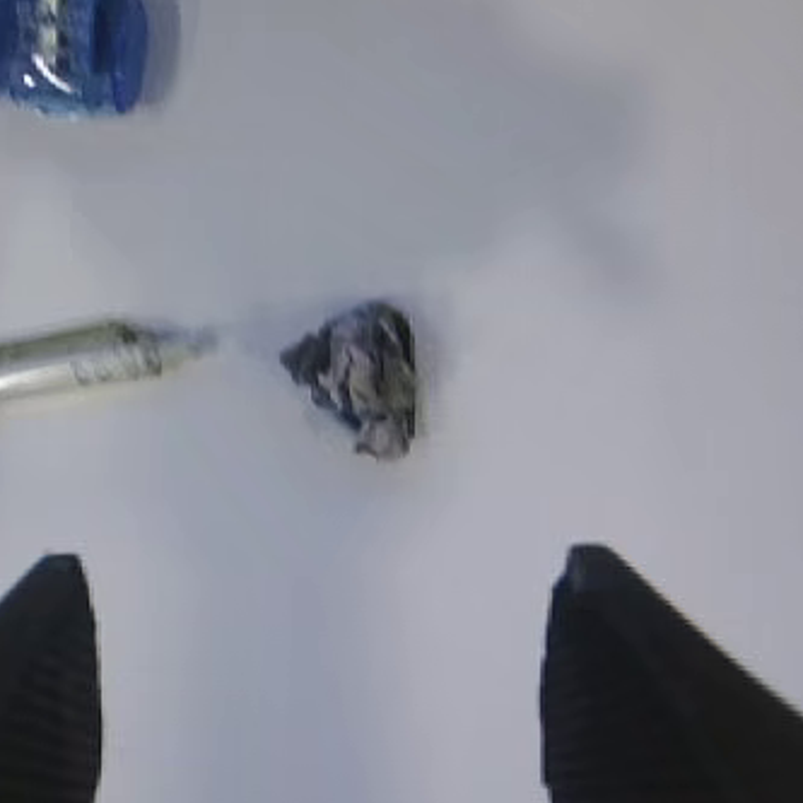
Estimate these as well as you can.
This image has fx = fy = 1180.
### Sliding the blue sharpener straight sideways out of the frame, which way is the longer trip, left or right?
right

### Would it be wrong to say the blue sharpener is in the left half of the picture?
no

